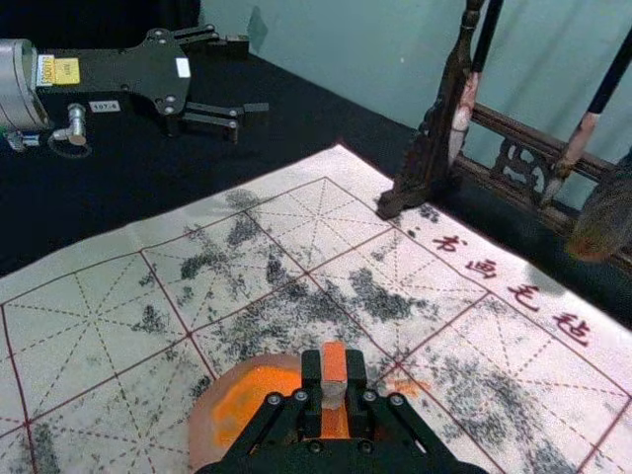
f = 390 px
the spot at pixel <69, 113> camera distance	25.1 centimetres
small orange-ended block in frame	yes
